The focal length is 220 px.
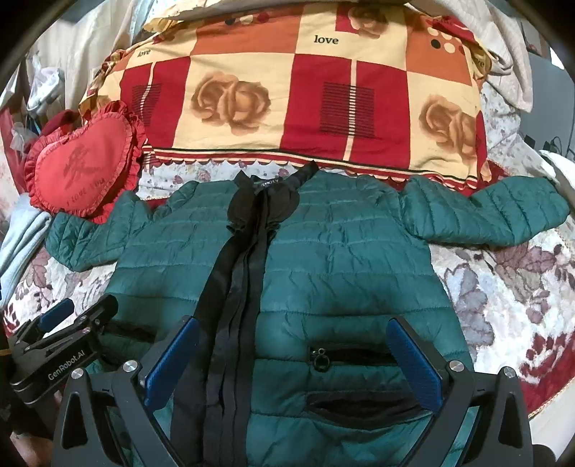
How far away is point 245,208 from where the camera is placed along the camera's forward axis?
341mm

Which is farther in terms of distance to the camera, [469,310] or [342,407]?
[469,310]

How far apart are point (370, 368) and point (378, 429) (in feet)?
0.177

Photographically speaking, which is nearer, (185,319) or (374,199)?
(185,319)

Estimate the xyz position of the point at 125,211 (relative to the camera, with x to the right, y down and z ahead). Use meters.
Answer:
(-0.314, -0.084, 0.336)

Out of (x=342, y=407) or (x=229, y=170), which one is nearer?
(x=342, y=407)

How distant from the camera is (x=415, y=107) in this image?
0.362m

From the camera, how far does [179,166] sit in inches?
18.21

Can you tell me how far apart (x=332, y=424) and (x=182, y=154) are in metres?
0.566

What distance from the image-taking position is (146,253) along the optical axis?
0.907 ft

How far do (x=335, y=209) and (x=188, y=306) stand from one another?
0.239 m

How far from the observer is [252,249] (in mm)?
257

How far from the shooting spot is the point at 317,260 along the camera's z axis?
0.239m

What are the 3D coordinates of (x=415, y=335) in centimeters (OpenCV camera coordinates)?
(5.7, 3.7, 8.4)

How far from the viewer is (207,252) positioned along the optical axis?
0.867ft

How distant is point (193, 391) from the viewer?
149mm

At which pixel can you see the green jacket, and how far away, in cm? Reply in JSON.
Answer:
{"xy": [323, 258], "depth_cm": 24.0}

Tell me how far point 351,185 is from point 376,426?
36.2cm
